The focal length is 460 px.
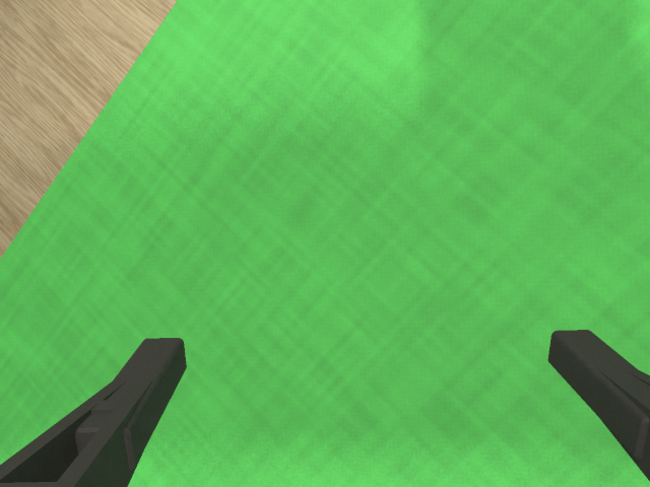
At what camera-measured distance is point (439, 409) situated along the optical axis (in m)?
0.152

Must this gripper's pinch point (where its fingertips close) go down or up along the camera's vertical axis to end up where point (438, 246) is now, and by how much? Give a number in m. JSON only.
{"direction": "up", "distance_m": 0.024}

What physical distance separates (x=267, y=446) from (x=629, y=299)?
0.131 m

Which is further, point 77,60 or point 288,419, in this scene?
point 77,60

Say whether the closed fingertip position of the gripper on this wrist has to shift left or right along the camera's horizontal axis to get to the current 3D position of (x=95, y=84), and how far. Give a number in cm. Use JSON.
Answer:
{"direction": "left", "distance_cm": 50.4}

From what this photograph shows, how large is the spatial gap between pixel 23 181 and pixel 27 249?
102.8cm

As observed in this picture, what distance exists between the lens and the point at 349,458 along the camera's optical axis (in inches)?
6.32

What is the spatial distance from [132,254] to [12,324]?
0.226 ft

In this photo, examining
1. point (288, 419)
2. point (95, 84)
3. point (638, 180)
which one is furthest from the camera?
point (95, 84)

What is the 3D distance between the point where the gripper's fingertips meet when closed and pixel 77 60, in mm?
1128

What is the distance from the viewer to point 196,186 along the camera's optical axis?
0.173 metres

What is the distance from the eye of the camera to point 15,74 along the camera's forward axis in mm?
1040

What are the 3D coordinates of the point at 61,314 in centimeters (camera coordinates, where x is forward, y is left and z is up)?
(19.1, 11.1, -3.0)

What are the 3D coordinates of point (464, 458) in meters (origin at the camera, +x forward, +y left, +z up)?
(0.150, -0.046, -0.071)

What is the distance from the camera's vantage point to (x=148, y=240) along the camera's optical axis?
7.05 inches

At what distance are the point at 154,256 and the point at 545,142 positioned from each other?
0.475 feet

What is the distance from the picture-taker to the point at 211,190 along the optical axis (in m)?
0.171

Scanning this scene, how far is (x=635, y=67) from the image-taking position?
0.134 meters

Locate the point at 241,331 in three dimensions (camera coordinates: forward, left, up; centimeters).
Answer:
(17.0, 3.1, -3.3)

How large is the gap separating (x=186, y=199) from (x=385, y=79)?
3.36 inches

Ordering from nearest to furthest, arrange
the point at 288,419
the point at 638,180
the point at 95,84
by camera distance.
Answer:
the point at 638,180 < the point at 288,419 < the point at 95,84

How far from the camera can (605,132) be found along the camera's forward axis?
137mm

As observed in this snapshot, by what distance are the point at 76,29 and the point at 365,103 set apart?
108.8 cm

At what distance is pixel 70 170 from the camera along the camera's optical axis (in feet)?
0.617

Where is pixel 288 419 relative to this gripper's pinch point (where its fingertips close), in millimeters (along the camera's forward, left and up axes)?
(61, 23, -40)

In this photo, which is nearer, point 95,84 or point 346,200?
point 346,200

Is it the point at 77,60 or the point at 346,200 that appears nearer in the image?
the point at 346,200
